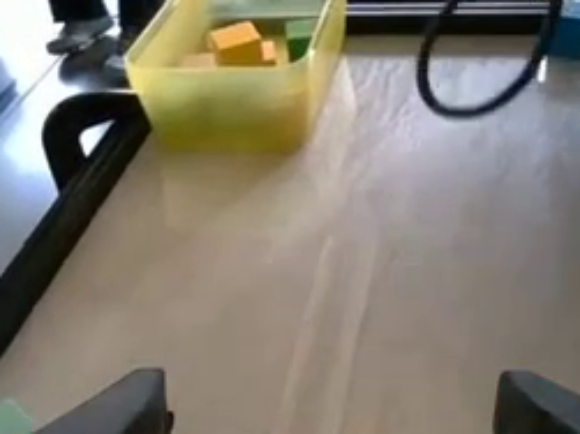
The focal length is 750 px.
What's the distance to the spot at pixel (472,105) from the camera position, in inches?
About 21.0 in.
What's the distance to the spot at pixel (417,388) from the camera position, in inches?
About 13.9 in.
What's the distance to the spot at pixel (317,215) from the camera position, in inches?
About 18.1 in.
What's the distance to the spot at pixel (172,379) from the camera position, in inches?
About 14.6 in.
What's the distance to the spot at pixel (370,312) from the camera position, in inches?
About 15.5 in.
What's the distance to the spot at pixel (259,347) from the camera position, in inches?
About 15.0 in.
